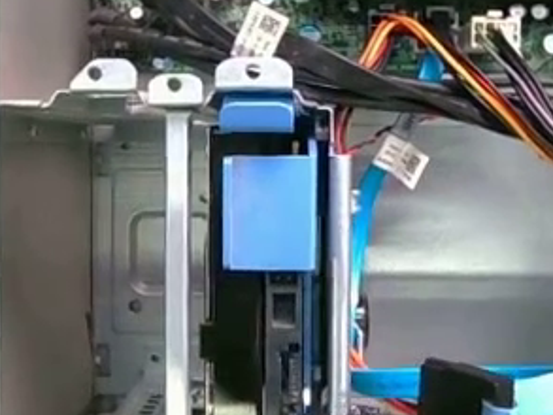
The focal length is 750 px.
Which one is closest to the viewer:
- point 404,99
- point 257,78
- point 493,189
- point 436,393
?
point 436,393

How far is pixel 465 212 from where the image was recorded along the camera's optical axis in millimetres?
324

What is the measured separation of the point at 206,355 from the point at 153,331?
157 mm

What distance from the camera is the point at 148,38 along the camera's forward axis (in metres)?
0.257

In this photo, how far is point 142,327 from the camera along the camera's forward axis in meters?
0.328

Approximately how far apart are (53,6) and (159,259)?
0.388ft

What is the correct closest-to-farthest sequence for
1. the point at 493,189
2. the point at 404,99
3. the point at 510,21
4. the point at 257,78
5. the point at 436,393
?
the point at 436,393 → the point at 257,78 → the point at 404,99 → the point at 510,21 → the point at 493,189

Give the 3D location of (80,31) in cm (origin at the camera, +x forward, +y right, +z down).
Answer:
(29.1, -7.7, -7.0)

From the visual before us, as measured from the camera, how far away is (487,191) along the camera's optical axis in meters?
0.322

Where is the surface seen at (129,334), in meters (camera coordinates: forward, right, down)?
(0.328, -0.064, 0.055)

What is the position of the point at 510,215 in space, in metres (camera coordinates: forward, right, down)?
(0.323, 0.101, 0.003)

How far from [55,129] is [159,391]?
0.117m

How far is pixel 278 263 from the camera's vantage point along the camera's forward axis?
17.0 centimetres

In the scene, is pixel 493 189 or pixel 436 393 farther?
pixel 493 189

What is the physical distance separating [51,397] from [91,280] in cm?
6.9

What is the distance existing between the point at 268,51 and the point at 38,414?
0.457 feet

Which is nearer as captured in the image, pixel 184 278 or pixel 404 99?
pixel 184 278

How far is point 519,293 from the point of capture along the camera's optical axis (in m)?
0.325

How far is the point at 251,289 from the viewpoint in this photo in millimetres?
175

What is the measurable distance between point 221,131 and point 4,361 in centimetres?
10.6

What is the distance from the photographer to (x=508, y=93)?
0.860 ft

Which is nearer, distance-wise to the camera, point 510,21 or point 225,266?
point 225,266

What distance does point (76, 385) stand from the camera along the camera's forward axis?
0.292 m
